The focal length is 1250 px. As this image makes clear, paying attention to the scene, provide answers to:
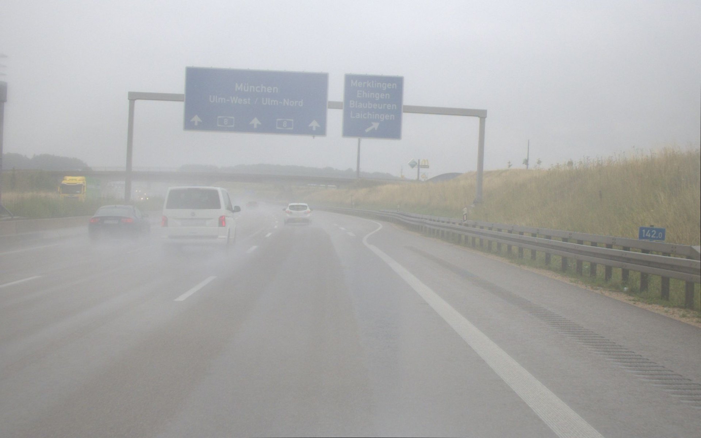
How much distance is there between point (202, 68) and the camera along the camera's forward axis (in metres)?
79.5

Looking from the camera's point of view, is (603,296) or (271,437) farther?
(603,296)

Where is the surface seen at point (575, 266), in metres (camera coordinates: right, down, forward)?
(5.11, 1.16, 28.06)

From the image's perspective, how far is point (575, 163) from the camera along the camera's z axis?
25.3 m

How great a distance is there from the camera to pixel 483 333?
14.8 m

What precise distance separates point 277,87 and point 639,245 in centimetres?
5664

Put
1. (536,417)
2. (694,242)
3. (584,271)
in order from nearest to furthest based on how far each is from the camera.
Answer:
(536,417) < (584,271) < (694,242)

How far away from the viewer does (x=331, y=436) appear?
826 cm

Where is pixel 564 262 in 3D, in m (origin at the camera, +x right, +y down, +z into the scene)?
(5.24, 1.15, 30.26)

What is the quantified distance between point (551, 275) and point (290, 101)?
178ft

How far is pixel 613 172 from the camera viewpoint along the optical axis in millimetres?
25138

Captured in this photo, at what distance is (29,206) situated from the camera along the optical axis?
47.8 metres

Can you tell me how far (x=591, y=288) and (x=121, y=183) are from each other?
59395 millimetres

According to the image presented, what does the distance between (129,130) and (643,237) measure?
5802 cm

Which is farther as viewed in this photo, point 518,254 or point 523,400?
point 518,254

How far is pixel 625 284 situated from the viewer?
22.9 metres

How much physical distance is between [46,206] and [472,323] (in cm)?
3555

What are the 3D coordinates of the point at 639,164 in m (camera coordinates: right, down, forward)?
(5.85, -1.00, 25.08)

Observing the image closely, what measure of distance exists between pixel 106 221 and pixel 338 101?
3879cm

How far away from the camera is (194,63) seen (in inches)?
3125

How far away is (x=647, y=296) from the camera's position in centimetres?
2056

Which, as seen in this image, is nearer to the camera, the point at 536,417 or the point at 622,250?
the point at 536,417

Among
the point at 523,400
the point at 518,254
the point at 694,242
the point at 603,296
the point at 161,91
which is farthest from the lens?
the point at 161,91
